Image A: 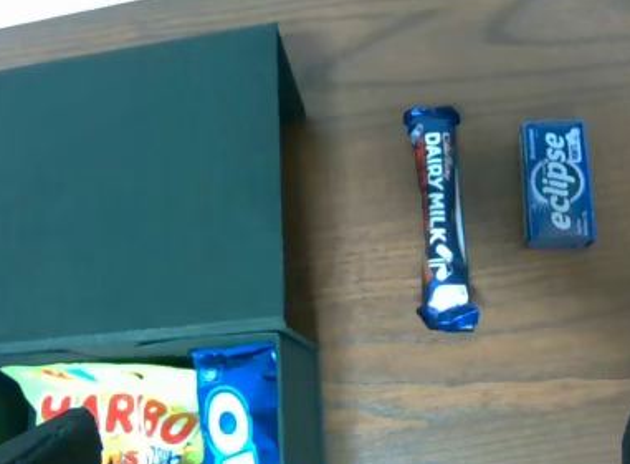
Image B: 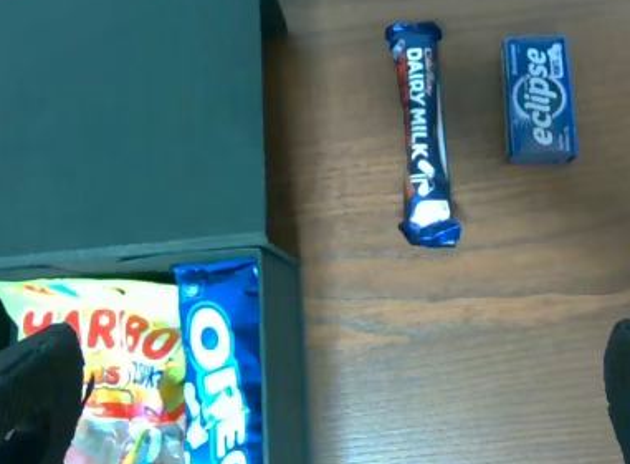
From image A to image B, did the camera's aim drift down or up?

Down.

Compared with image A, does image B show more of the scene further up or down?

Down.

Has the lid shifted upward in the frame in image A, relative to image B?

No.

